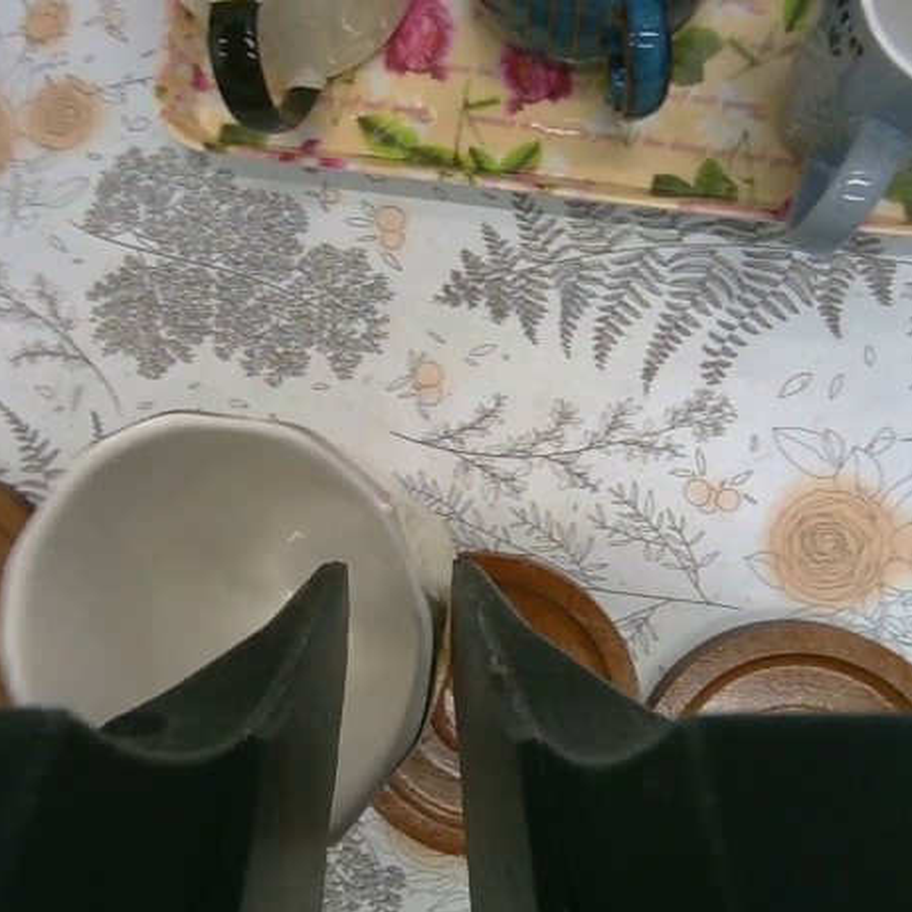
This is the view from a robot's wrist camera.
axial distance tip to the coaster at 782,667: 3.9 centimetres
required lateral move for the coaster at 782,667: right
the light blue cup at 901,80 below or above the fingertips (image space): above
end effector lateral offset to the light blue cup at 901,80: right: 11.8 centimetres
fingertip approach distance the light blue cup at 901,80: 11.0 centimetres
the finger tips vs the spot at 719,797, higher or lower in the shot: higher
